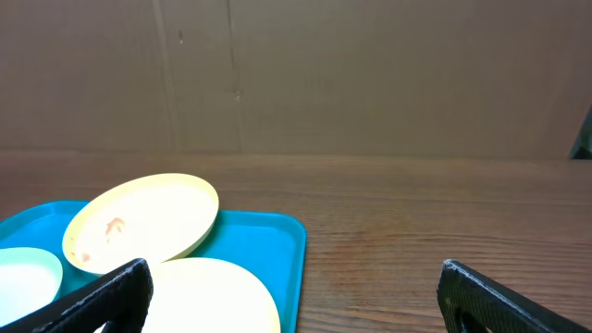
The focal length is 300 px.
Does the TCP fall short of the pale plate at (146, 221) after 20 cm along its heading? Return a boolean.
True
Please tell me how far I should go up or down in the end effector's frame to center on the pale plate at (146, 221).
17.4 cm down
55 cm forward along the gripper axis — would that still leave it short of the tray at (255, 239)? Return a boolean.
False
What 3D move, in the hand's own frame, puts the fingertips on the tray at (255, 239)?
5.0 cm to the left, 17.7 cm down, 24.1 cm forward
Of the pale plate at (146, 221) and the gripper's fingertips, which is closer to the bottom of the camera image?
The gripper's fingertips
